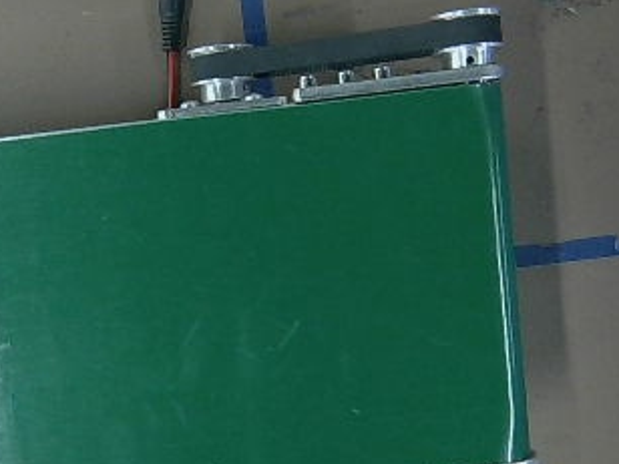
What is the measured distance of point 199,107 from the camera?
0.36 meters

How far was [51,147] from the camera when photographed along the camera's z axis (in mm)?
356

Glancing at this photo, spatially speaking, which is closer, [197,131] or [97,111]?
[197,131]

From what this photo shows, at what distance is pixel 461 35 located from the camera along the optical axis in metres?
0.36

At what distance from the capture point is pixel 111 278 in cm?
36.0

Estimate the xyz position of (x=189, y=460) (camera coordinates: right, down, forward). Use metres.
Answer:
(-0.048, 0.091, 0.363)

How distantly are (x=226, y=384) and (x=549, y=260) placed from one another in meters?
0.17

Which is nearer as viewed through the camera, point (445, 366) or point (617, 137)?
point (445, 366)

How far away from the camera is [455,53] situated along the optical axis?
362 millimetres

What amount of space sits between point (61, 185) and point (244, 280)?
0.259 ft

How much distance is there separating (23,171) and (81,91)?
0.245 feet

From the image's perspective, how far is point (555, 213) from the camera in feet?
1.42

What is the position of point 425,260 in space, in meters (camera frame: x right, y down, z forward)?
(0.045, 0.011, 0.365)

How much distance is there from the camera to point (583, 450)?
44.2 cm

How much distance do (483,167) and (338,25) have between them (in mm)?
104

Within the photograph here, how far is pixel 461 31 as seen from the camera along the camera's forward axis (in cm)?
36.0

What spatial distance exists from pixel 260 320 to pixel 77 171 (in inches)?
3.57

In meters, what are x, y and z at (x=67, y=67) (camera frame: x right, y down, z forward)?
(-0.108, -0.073, 0.418)

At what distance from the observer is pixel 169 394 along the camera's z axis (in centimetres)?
36.3

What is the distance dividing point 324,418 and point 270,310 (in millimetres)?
49
